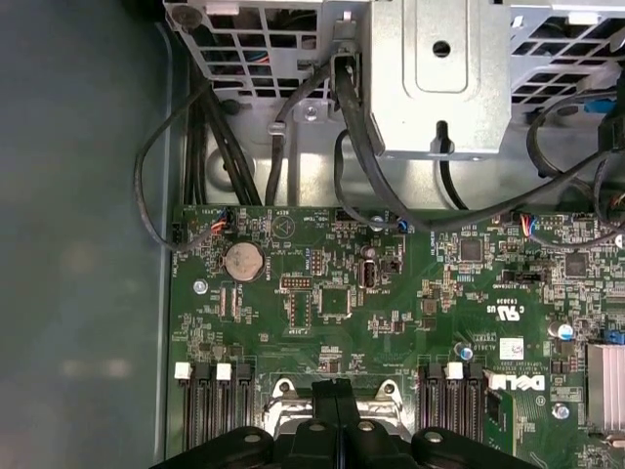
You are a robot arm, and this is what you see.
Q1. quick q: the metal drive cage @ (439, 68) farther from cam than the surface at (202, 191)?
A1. no

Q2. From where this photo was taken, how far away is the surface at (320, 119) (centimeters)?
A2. The camera is 22.6cm from the surface at (320, 119).

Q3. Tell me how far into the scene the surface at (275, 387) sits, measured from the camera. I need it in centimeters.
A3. The camera is 20.4cm from the surface at (275, 387).

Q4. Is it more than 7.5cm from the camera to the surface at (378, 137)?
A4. yes

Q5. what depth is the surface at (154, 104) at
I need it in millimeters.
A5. About 190mm from the camera.

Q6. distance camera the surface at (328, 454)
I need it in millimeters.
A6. The depth is 90mm.

